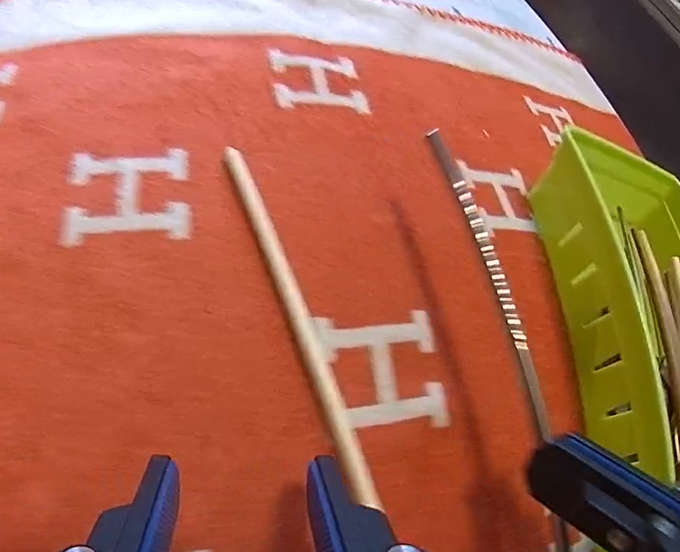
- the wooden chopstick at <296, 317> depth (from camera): 156 millimetres
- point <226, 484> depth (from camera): 126 millimetres
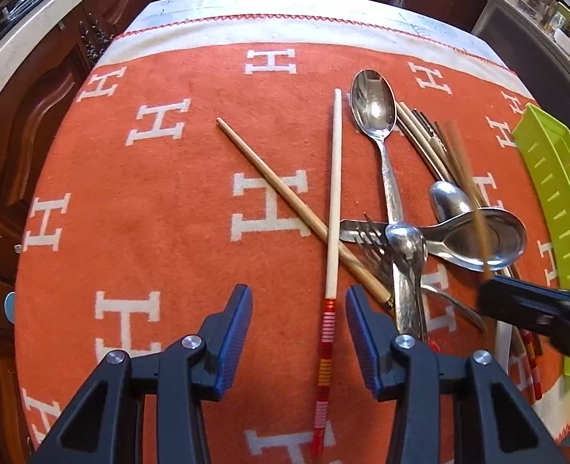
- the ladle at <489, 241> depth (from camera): 131 millimetres
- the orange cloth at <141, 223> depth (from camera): 146 millimetres
